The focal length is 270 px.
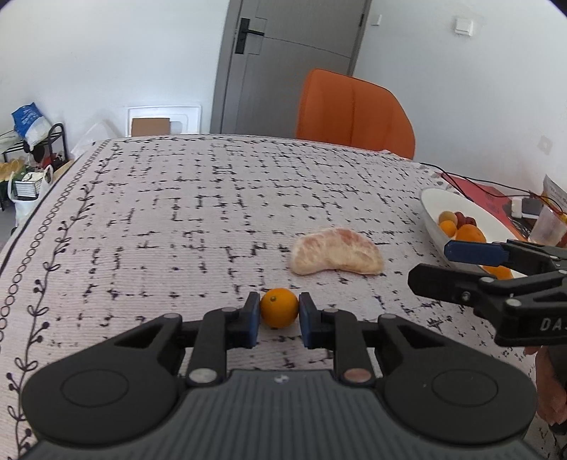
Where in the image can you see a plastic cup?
(547,225)

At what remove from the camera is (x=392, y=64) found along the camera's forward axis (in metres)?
1.150

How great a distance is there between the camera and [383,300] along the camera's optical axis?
20.0 centimetres

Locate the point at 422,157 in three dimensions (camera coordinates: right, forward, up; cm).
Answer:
(67.3, 108.4, 37.2)

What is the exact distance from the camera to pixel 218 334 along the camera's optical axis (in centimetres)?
8.2

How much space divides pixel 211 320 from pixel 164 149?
1.098 ft

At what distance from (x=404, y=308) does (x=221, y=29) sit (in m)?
1.625

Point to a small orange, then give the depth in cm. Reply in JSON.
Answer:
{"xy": [278, 307], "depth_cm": 14.2}

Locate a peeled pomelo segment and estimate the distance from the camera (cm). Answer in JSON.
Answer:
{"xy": [336, 256], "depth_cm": 21.5}

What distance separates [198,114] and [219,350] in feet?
5.364

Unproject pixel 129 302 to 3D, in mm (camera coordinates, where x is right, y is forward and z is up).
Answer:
(-100, 150, -44)

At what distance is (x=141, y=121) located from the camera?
1.303m

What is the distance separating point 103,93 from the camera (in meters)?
1.139

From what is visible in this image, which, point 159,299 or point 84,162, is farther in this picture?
point 84,162

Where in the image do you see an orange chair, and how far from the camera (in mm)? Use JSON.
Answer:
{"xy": [354, 113], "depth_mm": 772}

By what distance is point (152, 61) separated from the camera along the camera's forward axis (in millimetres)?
1137

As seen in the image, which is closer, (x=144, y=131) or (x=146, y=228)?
(x=146, y=228)

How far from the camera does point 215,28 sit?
1.122 m

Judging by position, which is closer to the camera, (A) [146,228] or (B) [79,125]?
(A) [146,228]

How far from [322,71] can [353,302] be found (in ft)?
2.379

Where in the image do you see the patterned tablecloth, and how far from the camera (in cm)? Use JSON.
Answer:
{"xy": [178, 219], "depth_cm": 22.5}

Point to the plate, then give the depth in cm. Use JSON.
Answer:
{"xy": [434, 208], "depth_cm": 31.7}

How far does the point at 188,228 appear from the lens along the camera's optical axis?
21.7 centimetres
